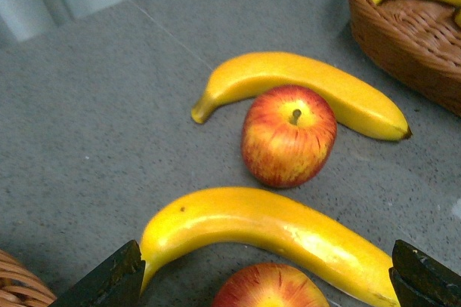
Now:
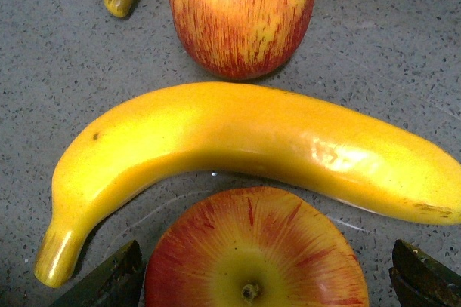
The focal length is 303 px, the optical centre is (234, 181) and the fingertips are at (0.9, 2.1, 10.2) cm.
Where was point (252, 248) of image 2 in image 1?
[278, 299]
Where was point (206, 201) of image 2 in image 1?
[253, 266]
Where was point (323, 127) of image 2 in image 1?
[324, 233]
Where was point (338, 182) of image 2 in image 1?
[329, 270]
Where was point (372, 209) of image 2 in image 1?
[348, 292]
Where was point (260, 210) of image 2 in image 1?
[285, 278]
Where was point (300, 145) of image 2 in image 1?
[309, 242]
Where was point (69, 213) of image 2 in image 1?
[152, 254]
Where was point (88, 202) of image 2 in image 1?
[165, 249]
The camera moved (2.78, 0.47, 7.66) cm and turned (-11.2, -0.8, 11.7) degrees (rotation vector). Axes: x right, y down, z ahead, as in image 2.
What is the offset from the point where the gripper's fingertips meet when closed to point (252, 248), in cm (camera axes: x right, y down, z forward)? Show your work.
Same point in image 1: (278, 299)
Lens distortion: small
Corrected for the turn = (278, 299) rotated by (11.2, 0.8, -11.7) degrees = (296, 224)
Shift in x = 296 - 252 = 44 px
Pixels from centre = 296 - 234 = 62 px
Depth = (focal length × move right - pixels from centre × move ahead) / shift = (303 × 2.78 - 62 × 7.66) / 44 = (842.34 - 474.92) / 44 = 367.42 / 44 = 8.4 cm
Right of the camera = (x - centre x) × depth / focal length = (252 - 234) × 8.4 / 303 = 0.5 cm
Down from the camera = (y - centre y) × depth / focal length = (248 - 181) × 8.4 / 303 = 1.9 cm
From the fingertips = (right, down, depth) - fingertips = (0.5, 1.9, 8.4) - (0.9, 2.1, 10.2) = (-0.4, -0.2, -1.8) cm
Would closing now pinch that exact spot? maybe
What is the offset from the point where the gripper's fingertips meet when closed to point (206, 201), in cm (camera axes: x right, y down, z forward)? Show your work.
Same point in image 1: (253, 266)
Lens distortion: small
Corrected for the turn = (253, 266) rotated by (11.2, 0.8, -11.7) degrees = (267, 199)
Shift in x = 267 - 206 = 61 px
Pixels from centre = 267 - 234 = 33 px
Depth = (focal length × move right - pixels from centre × move ahead) / shift = (303 × 2.78 - 33 × 7.66) / 61 = (842.34 - 252.78) / 61 = 589.56 / 61 = 9.7 cm
Right of the camera = (x - centre x) × depth / focal length = (206 - 234) × 9.7 / 303 = -0.9 cm
Down from the camera = (y - centre y) × depth / focal length = (201 - 181) × 9.7 / 303 = 0.6 cm
From the fingertips = (right, down, depth) - fingertips = (-0.9, 0.6, 9.7) - (0.9, 2.1, 10.2) = (-1.8, -1.5, -0.5) cm
Would closing now pinch that exact spot? maybe
